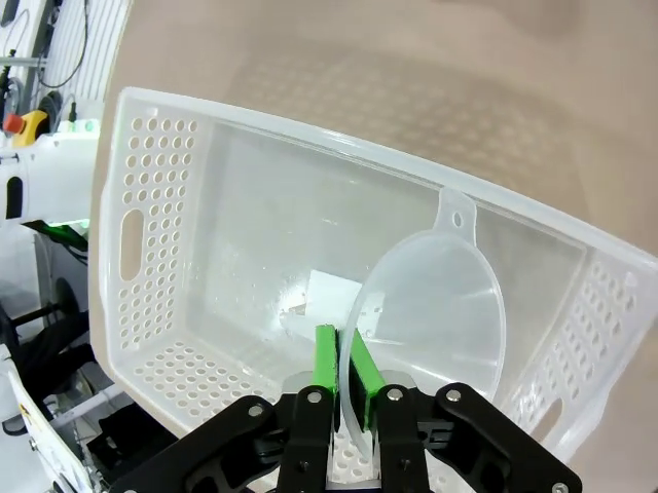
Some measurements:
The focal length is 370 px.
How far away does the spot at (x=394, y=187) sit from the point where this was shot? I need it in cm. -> 20.8cm
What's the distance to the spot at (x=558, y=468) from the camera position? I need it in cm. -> 6.6cm
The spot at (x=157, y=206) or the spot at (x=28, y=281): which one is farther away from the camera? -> the spot at (x=28, y=281)
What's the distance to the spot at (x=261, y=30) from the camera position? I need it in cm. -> 21.7cm
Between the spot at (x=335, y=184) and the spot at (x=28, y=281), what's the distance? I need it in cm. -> 278.5cm
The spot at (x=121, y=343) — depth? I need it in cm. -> 24.9cm
